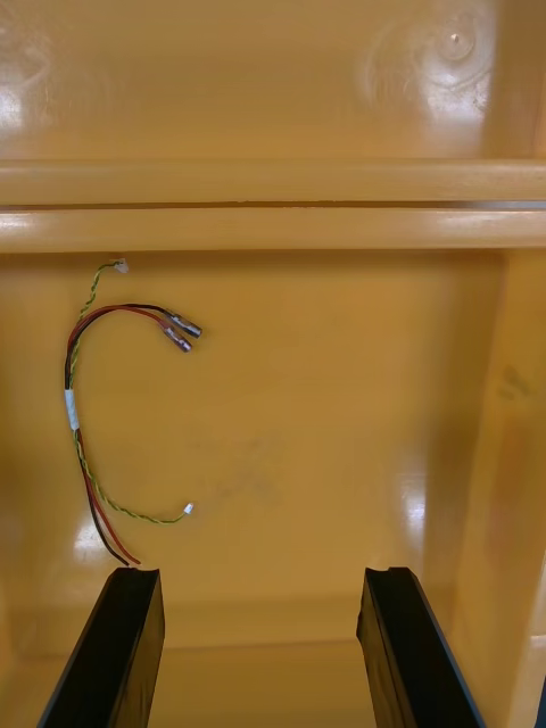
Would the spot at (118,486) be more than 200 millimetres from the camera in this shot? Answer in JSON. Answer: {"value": true}
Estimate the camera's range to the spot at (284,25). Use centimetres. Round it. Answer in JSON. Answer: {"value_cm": 20}
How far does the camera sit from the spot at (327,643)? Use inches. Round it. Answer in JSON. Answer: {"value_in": 12}
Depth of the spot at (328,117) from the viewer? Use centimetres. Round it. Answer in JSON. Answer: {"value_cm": 22}
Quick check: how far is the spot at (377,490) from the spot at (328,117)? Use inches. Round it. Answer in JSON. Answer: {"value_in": 8}
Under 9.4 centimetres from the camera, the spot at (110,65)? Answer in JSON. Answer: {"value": false}
